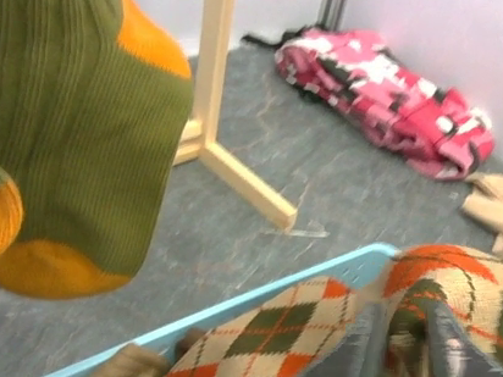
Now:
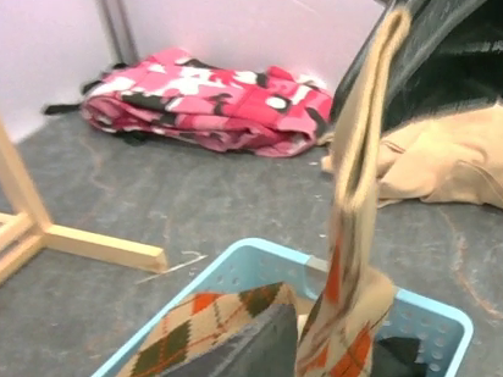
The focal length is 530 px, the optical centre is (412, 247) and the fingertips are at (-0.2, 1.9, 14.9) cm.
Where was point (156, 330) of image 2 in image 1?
[284, 295]
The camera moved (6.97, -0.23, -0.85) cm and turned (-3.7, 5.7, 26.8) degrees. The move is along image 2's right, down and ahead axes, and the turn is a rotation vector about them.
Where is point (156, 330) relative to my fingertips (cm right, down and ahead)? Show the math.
Same point in image 1: (284, 295)
Lens distortion: small
With the camera's turn undone = (284, 295) rotated by (3.7, -5.7, -26.8) degrees = (258, 328)
Shift in x = 258 − 156 = 102 px
Pixels from centre = 258 − 412 = -154 px
Depth = (focal length × move right − pixels from centre × move ahead) / shift = (530 × 6.97 − (-154) × (-0.85)) / 102 = (3694.1 − 130.9) / 102 = 3563.2 / 102 = 34.9 cm
Right of the camera = (x − centre x) × depth / focal length = (156 − 412) × 34.9 / 530 = -16.9 cm
Down from the camera = (y − centre y) × depth / focal length = (330 − 247) × 34.9 / 530 = 5.5 cm
Offset = (right, down, depth) − fingertips = (-16.9, 5.5, 34.9) − (-0.2, 1.9, 14.9) = (-16.7, 3.6, 20.0) cm
Between the fingers? no
